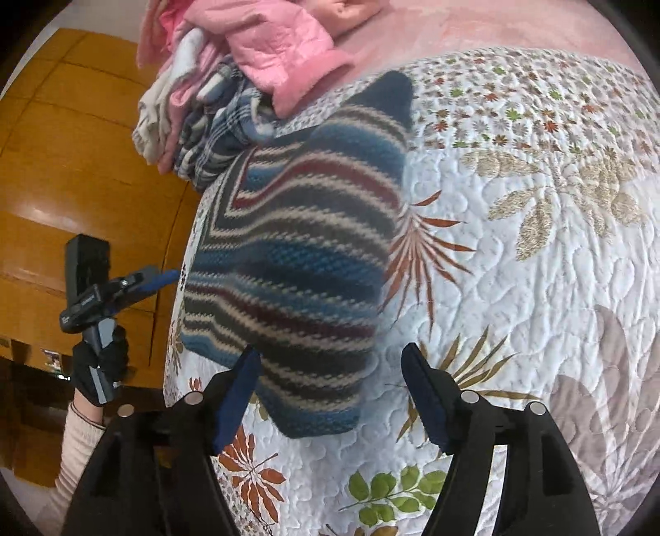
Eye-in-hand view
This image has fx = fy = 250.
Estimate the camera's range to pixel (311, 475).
18.8 cm

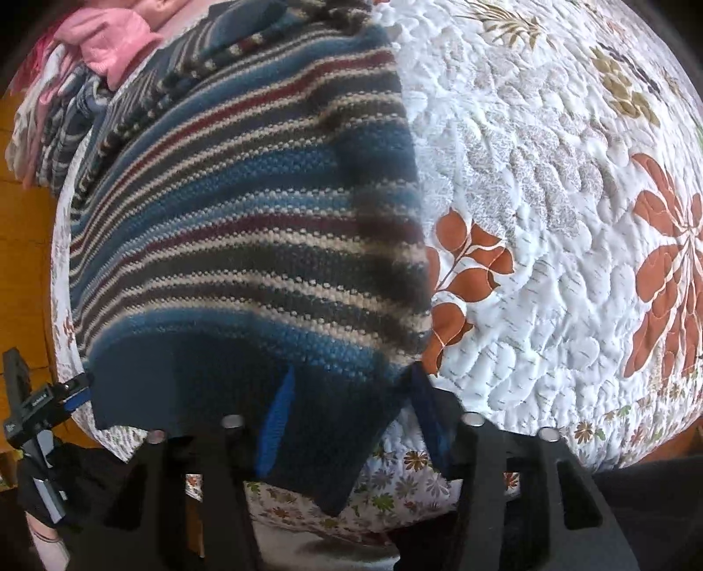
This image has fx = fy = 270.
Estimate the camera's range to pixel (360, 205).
12.5 cm

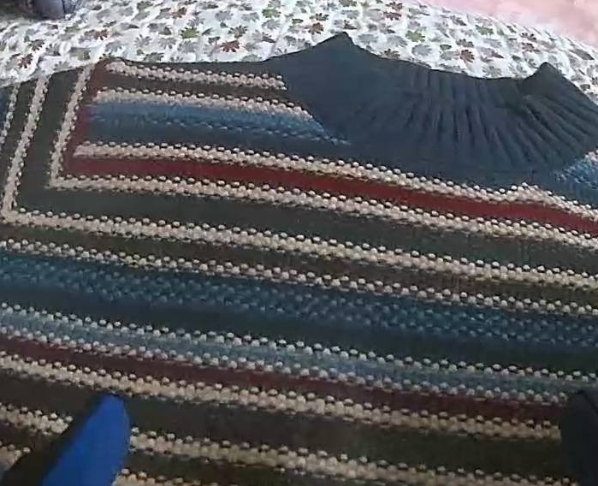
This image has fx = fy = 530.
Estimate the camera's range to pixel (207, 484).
17.3 cm

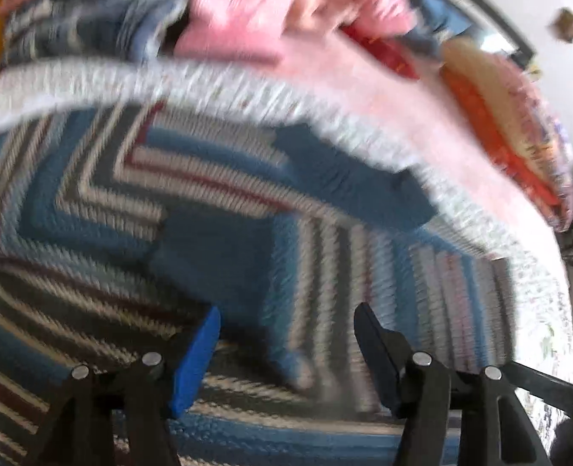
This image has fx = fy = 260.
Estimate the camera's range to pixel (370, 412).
14.1 cm

